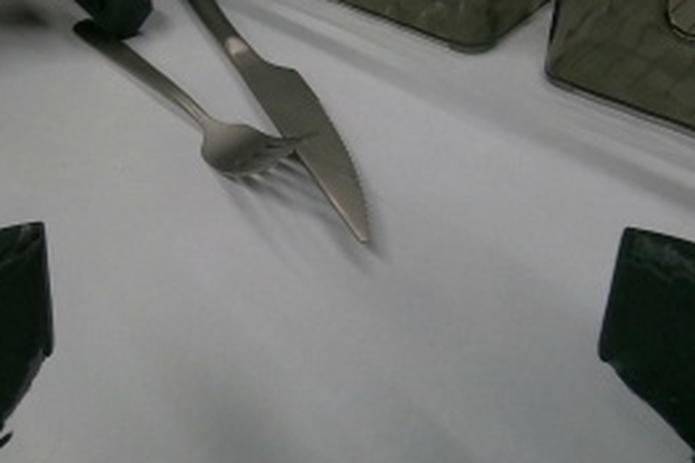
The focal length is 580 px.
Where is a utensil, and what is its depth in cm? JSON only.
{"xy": [281, 88], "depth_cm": 22.3}
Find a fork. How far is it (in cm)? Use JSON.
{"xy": [241, 152], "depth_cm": 20.5}
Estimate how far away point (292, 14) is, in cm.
27.0
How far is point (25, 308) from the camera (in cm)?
7.8
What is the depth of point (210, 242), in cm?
18.2
